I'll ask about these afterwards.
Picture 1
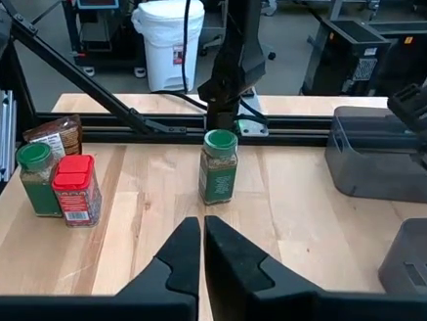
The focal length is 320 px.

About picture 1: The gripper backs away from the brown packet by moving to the right.
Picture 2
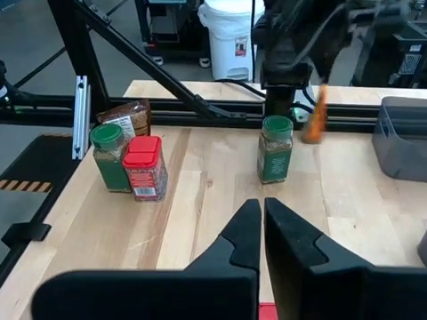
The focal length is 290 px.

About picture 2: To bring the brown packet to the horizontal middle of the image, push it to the right.
